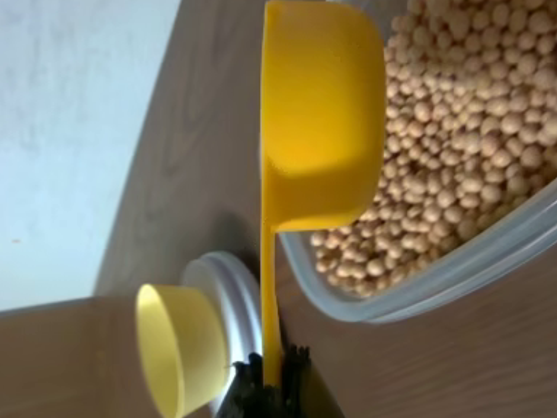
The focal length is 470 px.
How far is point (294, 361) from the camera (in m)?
0.086
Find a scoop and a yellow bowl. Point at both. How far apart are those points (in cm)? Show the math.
Scoop: pixel (323, 79), depth ≈ 11.2 cm
Yellow bowl: pixel (182, 338), depth ≈ 36.1 cm
Offset across the image ≈ 14.1 cm
Depth offset = 36.1 − 11.2 = 24.9 cm
Distance = √(offset across the image² + depth offset²) = √(14.1² + 24.9²) = 28.6 cm
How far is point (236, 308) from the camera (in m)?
0.380
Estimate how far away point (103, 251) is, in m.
0.977
